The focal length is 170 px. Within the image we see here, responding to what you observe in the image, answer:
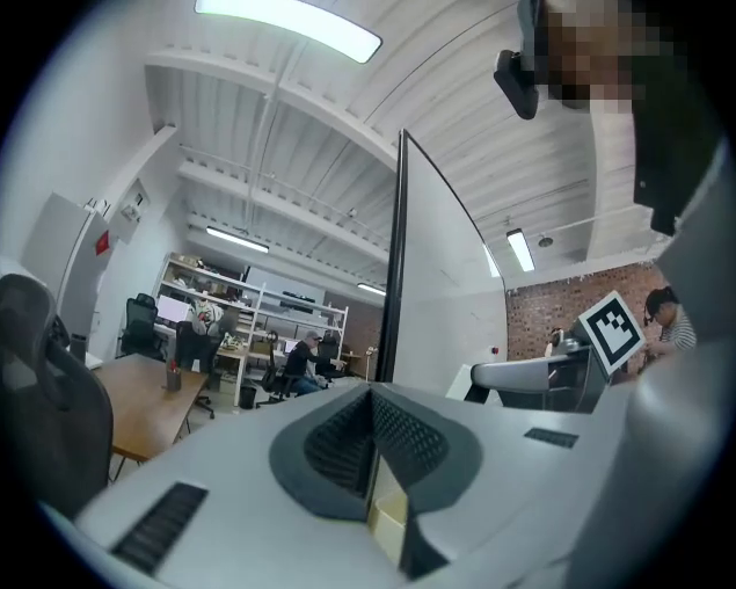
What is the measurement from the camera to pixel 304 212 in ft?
8.262

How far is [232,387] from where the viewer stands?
7.130 ft

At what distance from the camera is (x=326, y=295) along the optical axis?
4.849 meters

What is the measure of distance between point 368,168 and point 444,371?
2173mm

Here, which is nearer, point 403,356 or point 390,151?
point 403,356

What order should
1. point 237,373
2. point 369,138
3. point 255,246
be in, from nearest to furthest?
point 369,138
point 237,373
point 255,246

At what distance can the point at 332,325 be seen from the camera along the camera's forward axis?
4.807 meters

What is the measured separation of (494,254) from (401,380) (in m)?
3.713

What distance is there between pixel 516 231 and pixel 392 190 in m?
1.639

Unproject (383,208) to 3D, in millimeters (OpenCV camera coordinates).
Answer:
(216, -1246, 2359)

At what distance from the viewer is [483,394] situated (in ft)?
0.512

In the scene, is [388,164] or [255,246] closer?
[388,164]

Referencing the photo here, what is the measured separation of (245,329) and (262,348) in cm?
54.9

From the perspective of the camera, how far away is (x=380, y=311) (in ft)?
16.161

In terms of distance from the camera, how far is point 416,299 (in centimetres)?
27.1

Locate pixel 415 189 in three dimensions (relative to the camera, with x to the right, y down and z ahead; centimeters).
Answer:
(10.0, -22.2, 33.0)

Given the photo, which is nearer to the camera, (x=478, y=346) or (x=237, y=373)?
(x=478, y=346)

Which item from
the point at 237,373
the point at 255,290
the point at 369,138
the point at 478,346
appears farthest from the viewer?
the point at 255,290

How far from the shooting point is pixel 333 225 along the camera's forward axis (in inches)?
110.35

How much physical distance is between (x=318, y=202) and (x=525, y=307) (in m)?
4.283

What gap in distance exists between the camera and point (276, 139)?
1413 mm

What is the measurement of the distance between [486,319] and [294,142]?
7.622 ft

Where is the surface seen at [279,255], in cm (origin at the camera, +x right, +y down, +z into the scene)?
(-206.9, -91.0, 380.8)
